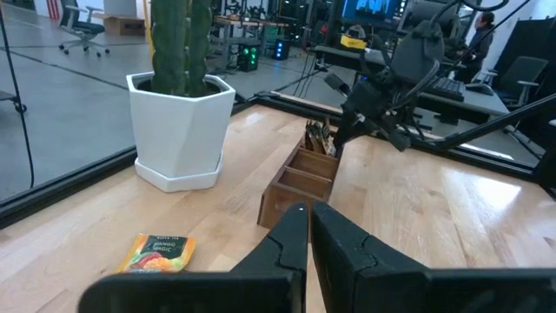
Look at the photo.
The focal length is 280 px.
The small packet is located 237 millimetres from the end effector's fingertips.
